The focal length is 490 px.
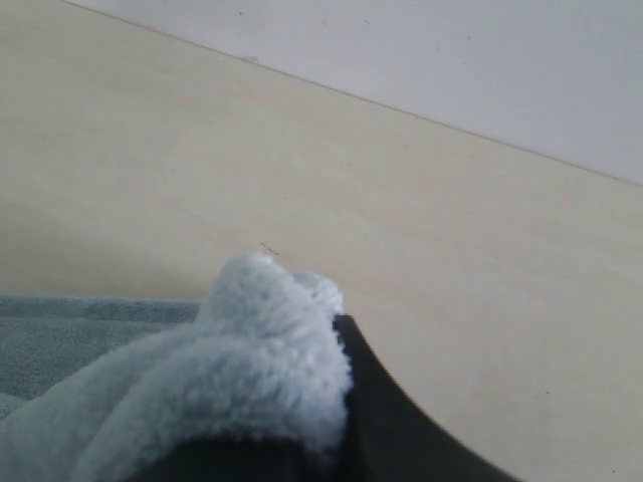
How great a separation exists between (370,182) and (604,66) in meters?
0.249

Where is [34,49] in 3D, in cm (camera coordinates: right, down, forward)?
(-33.8, -20.2, 59.0)

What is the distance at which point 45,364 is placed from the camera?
40.9cm

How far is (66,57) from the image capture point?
0.589 metres

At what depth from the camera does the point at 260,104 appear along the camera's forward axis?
58.6cm

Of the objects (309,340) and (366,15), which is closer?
(309,340)

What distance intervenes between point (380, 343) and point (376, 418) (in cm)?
39.6

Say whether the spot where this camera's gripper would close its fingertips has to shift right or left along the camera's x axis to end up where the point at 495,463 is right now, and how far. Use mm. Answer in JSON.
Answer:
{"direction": "right", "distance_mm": 148}

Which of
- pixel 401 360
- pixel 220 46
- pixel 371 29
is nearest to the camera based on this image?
pixel 401 360

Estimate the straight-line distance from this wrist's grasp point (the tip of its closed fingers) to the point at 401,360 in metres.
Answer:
0.355

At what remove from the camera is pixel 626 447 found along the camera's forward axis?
43.8 centimetres

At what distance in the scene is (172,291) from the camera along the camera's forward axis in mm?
463

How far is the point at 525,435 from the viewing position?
0.434 meters

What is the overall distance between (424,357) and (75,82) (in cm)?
48.5

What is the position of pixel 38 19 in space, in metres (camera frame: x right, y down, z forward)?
(-0.347, -0.247, 0.615)

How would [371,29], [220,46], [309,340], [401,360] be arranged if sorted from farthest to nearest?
[220,46] > [371,29] > [401,360] > [309,340]

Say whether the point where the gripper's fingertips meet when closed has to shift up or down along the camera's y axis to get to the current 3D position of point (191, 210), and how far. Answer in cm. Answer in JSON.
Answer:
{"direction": "up", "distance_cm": 4.2}

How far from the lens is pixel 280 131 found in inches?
22.41

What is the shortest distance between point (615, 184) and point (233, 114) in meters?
0.451

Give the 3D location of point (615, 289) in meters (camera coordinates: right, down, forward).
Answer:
(0.303, 0.071, 0.514)

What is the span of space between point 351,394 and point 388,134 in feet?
1.719

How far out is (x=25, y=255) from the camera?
465 mm

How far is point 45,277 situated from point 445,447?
47.3cm

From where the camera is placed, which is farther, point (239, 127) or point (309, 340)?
point (239, 127)

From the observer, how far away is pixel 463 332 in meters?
0.473

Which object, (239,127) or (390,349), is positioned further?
(239,127)

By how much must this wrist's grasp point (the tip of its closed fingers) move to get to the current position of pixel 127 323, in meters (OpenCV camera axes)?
(-0.169, 0.059, 0.316)
